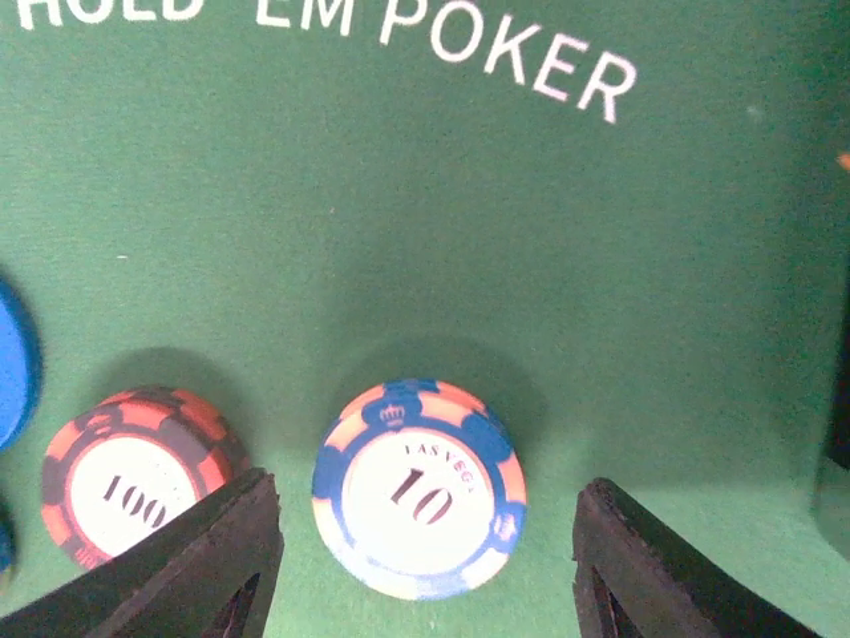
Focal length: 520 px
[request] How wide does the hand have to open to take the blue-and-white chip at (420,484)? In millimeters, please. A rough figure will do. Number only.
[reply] 39
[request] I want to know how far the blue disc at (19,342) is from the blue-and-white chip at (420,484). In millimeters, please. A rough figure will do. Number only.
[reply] 88
